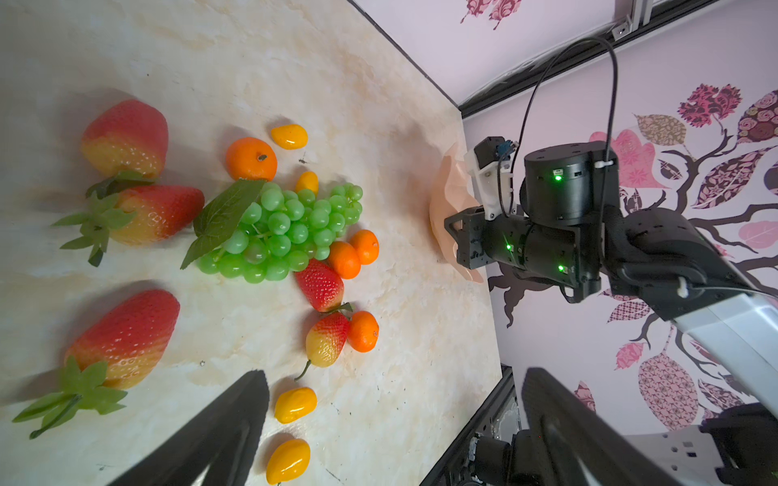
How far is it from the fingertips to the fruit seen at (252, 163)? In meters, please. Answer in JSON.
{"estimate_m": 0.217}

How far to go forward till I'm level with the strawberry seen at (325, 339)? In meters, please. Answer in JSON.
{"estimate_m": 0.128}

Check whether the strawberry seen at (325, 339) lies right of the TCP. Answer in JSON.
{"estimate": false}

